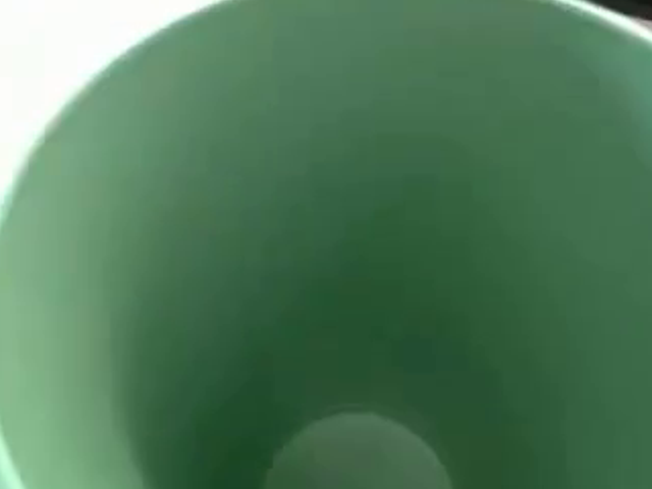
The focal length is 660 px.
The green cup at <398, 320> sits 1.7 cm from the gripper's fingertips.
